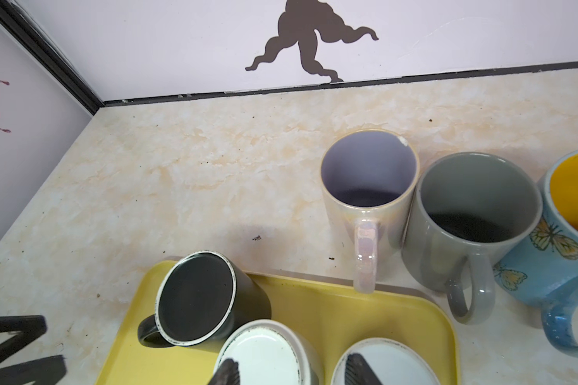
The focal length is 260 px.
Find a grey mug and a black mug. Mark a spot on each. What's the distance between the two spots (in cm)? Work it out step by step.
Grey mug: at (476, 210), depth: about 25.3 cm
Black mug: at (210, 299), depth: about 22.7 cm
Difference in the image plane: about 26.2 cm
Depth difference = 25.3 - 22.7 = 2.6 cm
Straight-line distance = sqrt(difference in the image plane^2 + depth difference^2) = sqrt(26.2^2 + 2.6^2) = 26.3 cm
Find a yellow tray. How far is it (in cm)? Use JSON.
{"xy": [150, 384], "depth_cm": 30.0}
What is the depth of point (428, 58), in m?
0.441
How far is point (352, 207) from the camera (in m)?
0.213
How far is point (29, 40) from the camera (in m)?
0.556
